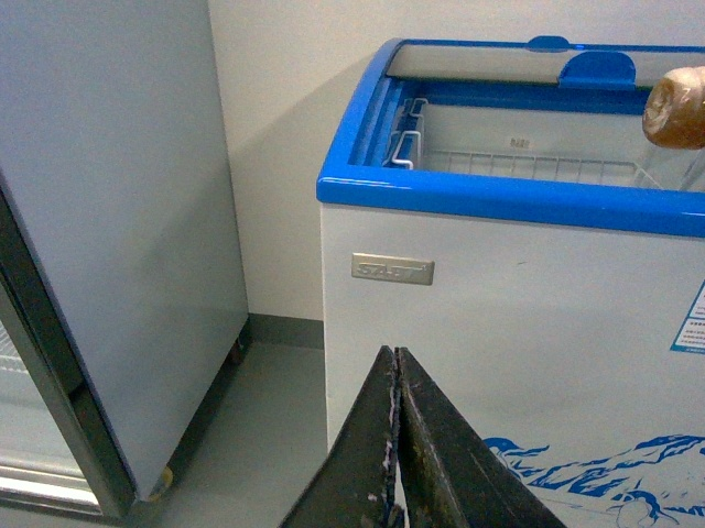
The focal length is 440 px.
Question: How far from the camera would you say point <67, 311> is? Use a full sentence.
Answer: Point <67, 311> sits 0.560 m from the camera.

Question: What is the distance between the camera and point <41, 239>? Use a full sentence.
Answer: The distance from the camera to point <41, 239> is 0.508 m.

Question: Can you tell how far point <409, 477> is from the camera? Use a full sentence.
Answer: Point <409, 477> sits 0.082 m from the camera.

